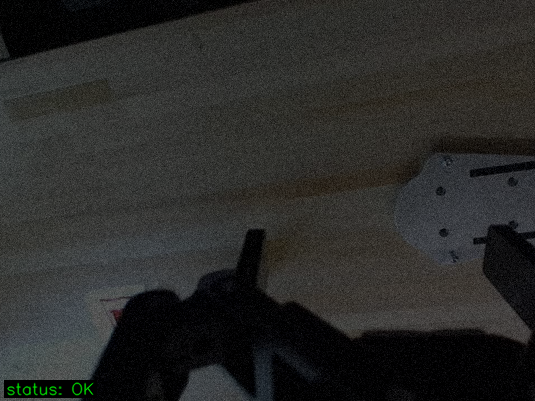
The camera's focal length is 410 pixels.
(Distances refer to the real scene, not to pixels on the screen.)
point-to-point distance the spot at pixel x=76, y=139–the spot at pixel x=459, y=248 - 61.8 cm
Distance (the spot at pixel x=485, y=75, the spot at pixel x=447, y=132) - 8.5 cm
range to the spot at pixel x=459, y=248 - 60.2 cm
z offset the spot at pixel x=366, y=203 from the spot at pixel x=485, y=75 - 9.5 cm
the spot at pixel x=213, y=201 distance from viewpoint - 66.4 cm
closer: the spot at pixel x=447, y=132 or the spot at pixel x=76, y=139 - the spot at pixel x=447, y=132
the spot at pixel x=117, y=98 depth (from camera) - 63.1 cm
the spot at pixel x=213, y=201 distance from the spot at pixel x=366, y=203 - 24.2 cm
